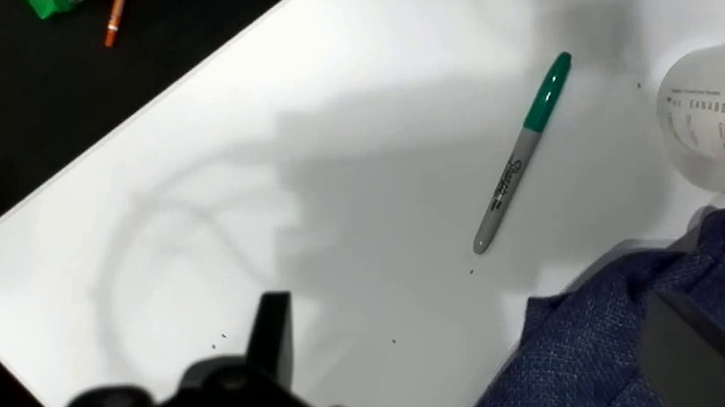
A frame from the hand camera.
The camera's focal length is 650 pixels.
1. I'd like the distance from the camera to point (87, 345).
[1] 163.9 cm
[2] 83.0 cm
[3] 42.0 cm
[3] 42.0 cm
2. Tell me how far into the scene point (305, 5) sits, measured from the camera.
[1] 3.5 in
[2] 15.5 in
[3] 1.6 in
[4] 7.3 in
[2] 15.5 in
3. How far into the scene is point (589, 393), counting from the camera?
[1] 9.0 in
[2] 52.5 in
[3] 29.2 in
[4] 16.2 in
[4] 16.2 in
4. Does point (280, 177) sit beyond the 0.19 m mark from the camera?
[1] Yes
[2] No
[1] Yes
